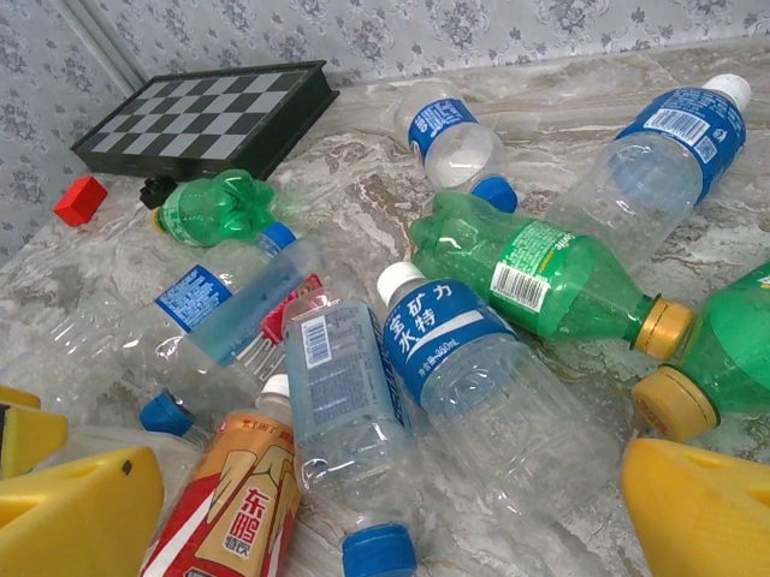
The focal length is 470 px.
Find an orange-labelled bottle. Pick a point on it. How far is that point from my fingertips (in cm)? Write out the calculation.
Where the fingertips would meet: pixel (391, 466), depth ≈ 9.3 cm
Orange-labelled bottle: pixel (230, 517), depth ≈ 21.3 cm
Forward = object depth − fingertip depth = 21.3 − 9.3 = 12.0 cm
Right of the fingertips ≈ -7.2 cm
Down from the fingertips ≈ 6.9 cm
Distance = √(forward² + right² + down²) = √(12.0² + (-7.2)² + 6.9²) = 15.6 cm
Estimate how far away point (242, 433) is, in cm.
24.6
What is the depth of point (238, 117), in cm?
53.1
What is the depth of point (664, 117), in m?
0.273
